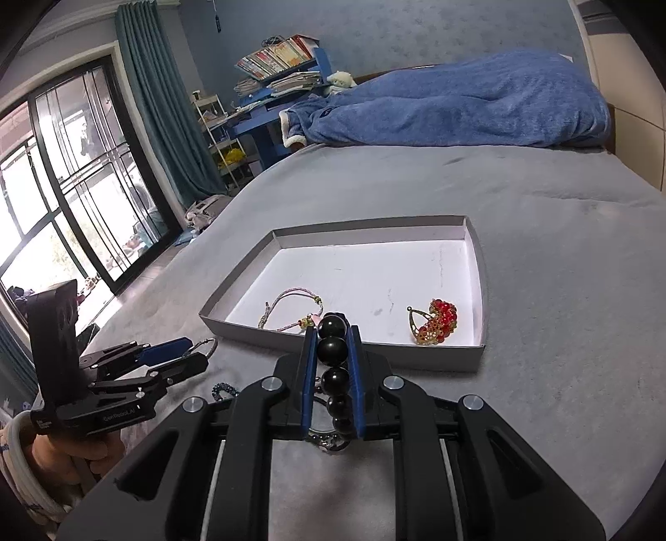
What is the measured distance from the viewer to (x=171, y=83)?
4.458 feet

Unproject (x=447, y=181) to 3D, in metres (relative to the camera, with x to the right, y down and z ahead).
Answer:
(0.241, -0.188, 0.463)

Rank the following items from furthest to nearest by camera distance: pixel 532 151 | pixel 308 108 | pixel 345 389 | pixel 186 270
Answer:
pixel 308 108, pixel 532 151, pixel 186 270, pixel 345 389

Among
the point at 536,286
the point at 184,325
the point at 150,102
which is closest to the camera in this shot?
the point at 536,286

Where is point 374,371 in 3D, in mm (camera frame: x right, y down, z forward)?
(15, 34, 84)

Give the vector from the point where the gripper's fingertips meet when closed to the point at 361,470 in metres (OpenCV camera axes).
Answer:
(0.020, 0.099, 0.007)

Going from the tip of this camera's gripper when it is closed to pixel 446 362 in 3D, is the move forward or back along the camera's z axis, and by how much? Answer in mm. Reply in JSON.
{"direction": "forward", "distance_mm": 39}

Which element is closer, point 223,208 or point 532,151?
point 532,151

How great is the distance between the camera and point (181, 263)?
50.5 centimetres

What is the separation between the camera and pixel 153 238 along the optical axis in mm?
1870

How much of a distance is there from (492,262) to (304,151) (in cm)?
87.9

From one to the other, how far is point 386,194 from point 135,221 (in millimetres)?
2201

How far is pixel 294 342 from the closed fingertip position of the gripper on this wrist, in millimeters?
97

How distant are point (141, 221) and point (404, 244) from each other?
7.507ft

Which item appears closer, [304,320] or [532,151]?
[304,320]

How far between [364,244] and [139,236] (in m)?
2.262

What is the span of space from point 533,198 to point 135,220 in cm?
249.1

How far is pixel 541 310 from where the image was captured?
0.182 meters

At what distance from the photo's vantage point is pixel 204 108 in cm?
171.7

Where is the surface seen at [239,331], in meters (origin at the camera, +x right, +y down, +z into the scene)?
(-0.092, 0.060, 0.246)

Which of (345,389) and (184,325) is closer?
(345,389)

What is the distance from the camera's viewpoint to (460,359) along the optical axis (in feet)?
0.530

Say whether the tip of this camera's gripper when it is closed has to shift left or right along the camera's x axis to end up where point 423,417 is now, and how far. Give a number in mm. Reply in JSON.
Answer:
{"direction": "right", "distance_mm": 24}

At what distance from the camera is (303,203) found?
22.34 inches

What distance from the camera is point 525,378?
14.4 cm

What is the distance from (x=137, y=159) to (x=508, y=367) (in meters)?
2.402

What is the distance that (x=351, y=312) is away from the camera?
0.260 m
